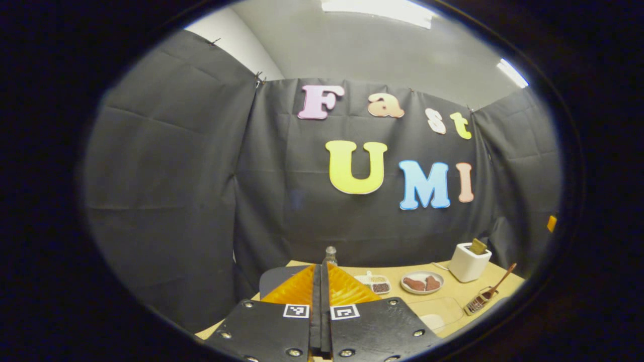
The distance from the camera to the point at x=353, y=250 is 32.1 in.
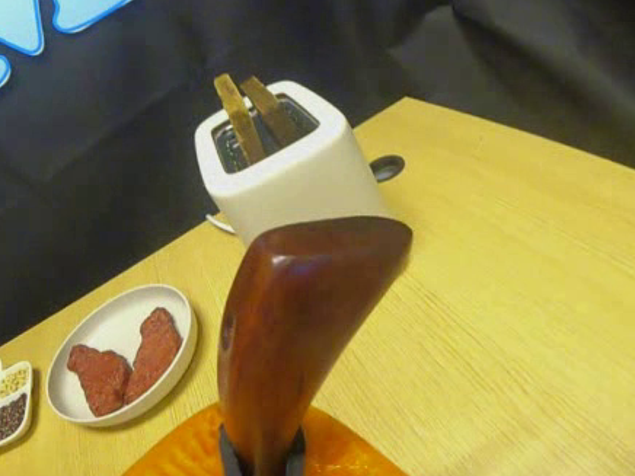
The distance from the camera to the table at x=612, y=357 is 10.1 in.
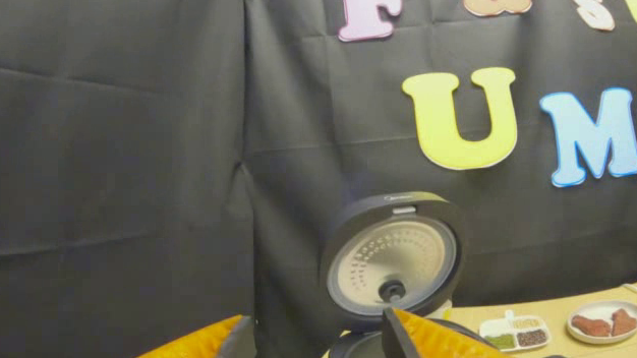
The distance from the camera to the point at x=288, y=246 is 41.3 in.
